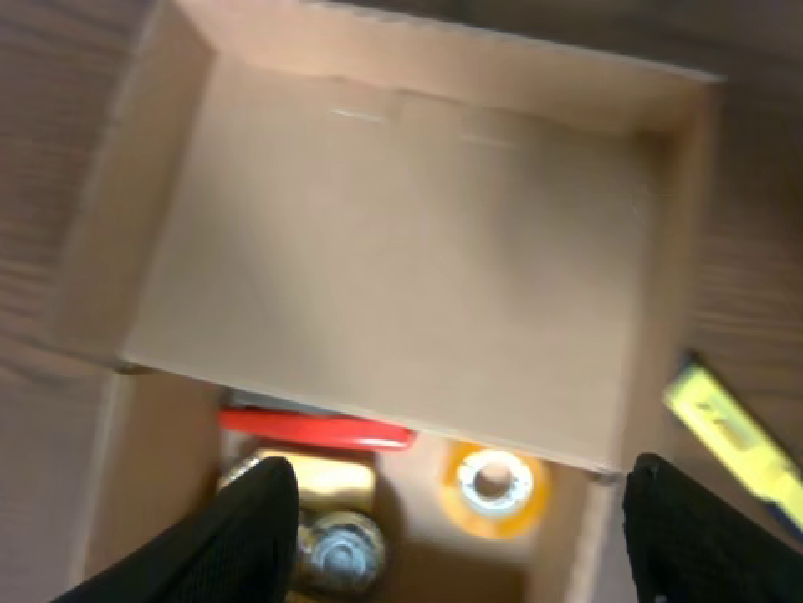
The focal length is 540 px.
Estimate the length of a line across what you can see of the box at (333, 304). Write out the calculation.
True size ~ 20.9 cm
Opposite edges: (64, 267), (676, 353)
Size in pixels = sqrt((676 - 64)**2 + (353 - 267)**2) = 618 px
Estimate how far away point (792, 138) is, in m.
0.289
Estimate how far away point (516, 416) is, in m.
0.195
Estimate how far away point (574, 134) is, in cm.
21.0
